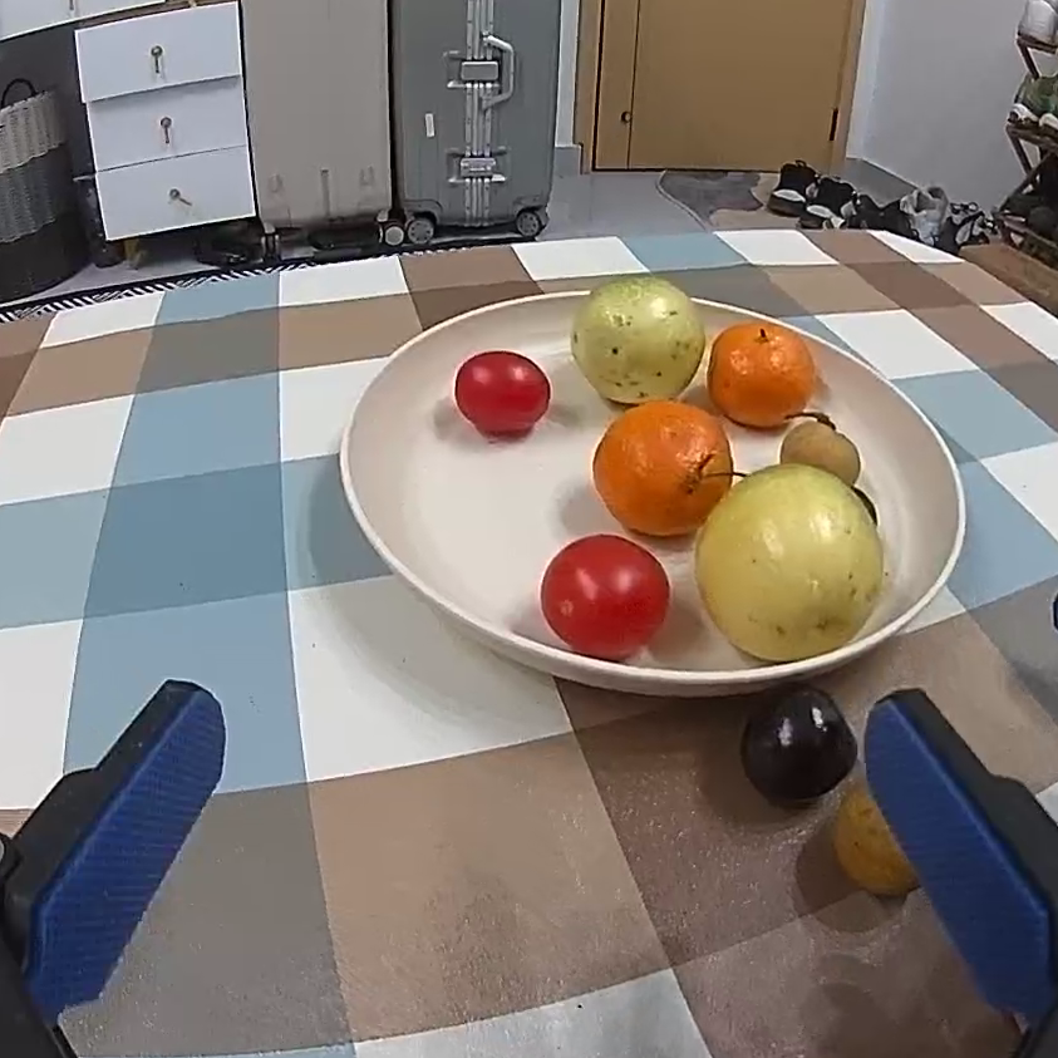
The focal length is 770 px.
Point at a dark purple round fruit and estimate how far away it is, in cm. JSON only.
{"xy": [798, 746], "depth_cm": 15.2}
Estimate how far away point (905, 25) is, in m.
1.874
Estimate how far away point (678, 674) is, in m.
0.159
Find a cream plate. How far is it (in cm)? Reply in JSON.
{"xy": [463, 513], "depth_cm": 24.0}
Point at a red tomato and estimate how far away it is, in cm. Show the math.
Location: (603, 587)
Edges: (561, 550), (649, 639)
Size in the image = √((649 − 561)² + (639 − 550)²) = 125 px
Real size ≈ 3.1 cm
Depth = focal length × real size / size in the image = 770 × 3.1 / 125 = 19.1 cm
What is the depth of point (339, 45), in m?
1.323
